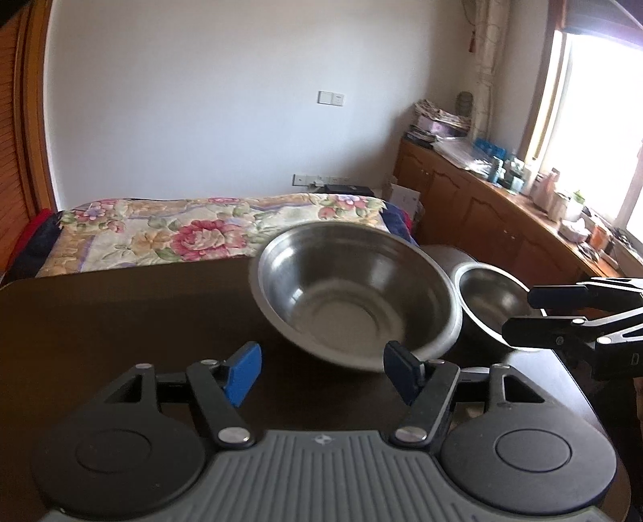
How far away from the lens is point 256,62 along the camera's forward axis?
135.3cm

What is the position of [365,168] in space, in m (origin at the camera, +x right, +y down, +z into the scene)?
(0.283, -0.783, 1.978)

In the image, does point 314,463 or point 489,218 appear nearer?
point 314,463

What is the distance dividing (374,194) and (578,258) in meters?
1.448

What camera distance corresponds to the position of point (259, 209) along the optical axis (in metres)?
1.152

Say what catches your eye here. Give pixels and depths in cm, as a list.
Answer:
- floral quilt (193, 233): 95.3 cm
- wooden cabinet (482, 209): 132.7 cm
- large steel bowl (354, 292): 28.1 cm
- dark table (120, 321): 22.0 cm
- smaller steel bowl (488, 297): 31.7 cm

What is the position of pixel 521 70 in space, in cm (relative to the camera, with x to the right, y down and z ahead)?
(119.2, -127.9, 117.4)

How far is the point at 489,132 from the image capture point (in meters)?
1.545

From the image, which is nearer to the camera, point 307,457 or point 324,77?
point 307,457

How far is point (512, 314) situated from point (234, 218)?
0.986 meters

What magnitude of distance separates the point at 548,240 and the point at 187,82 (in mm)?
2011

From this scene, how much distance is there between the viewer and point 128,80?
3.754ft

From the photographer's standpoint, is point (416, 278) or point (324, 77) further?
point (324, 77)

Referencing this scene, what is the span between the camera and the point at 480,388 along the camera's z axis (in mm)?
85

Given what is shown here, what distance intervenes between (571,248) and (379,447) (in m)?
1.285

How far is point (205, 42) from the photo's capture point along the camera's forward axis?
1.175 m

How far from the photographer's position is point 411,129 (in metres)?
1.807

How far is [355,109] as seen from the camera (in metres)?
1.692
